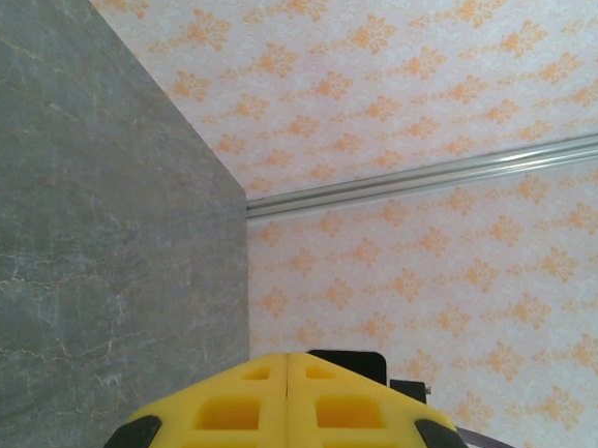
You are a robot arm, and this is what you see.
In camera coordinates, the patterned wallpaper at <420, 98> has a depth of 61.4 centimeters.
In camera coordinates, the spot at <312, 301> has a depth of 76.0 centimeters.
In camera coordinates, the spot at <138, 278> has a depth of 42.1 centimeters.
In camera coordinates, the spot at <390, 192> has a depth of 78.8 centimeters.
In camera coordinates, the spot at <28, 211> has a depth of 29.9 centimeters.
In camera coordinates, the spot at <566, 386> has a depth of 61.1 centimeters.
